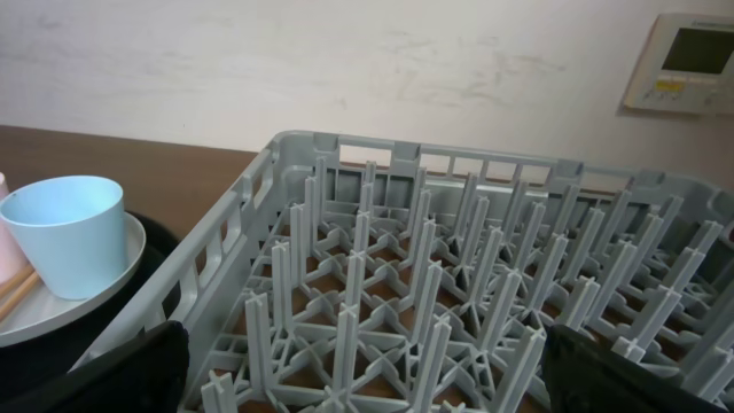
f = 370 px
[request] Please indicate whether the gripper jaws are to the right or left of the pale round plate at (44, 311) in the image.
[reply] right
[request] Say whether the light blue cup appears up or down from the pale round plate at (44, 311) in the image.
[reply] up
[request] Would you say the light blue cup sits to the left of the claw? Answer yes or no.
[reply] yes
